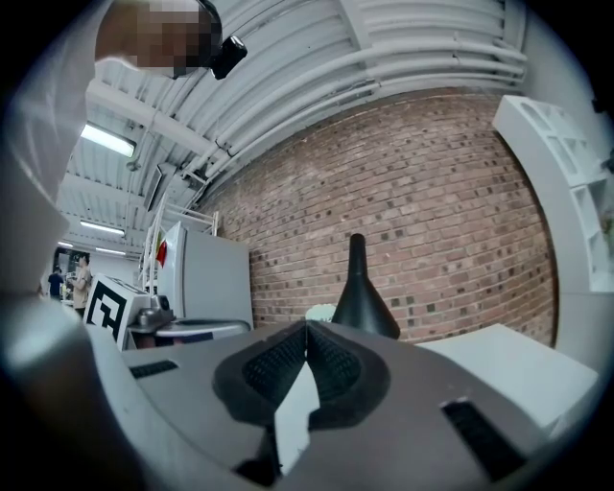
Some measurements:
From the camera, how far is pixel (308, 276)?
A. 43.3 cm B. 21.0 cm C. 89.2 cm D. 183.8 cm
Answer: C.
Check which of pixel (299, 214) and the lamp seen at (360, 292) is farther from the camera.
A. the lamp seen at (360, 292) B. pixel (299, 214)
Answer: B.
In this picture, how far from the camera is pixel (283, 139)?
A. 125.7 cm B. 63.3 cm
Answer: A.
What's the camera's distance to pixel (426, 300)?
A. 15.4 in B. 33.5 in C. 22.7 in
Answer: C.
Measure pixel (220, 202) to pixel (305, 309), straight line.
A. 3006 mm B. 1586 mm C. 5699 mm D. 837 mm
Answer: B.
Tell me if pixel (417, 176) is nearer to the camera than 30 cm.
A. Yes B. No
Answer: B.
